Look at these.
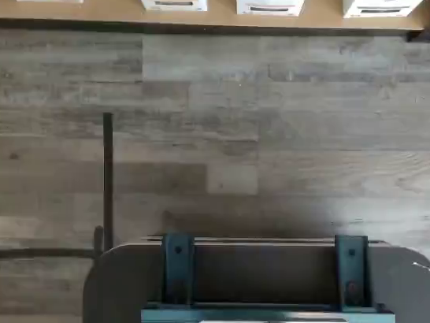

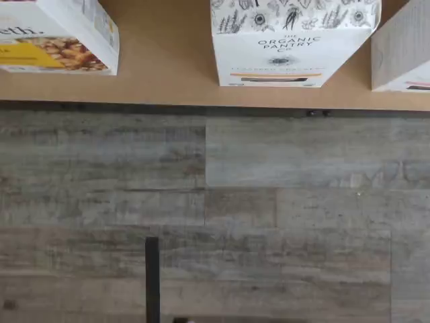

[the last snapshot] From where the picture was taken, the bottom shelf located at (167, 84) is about 48.3 centimetres away.
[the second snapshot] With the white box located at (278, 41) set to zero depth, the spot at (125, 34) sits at 16.7 centimetres.
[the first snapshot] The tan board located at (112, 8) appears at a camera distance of 94.3 centimetres.
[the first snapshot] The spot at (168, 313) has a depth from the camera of 61.0 centimetres.
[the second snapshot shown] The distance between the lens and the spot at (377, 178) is 54.3 centimetres.
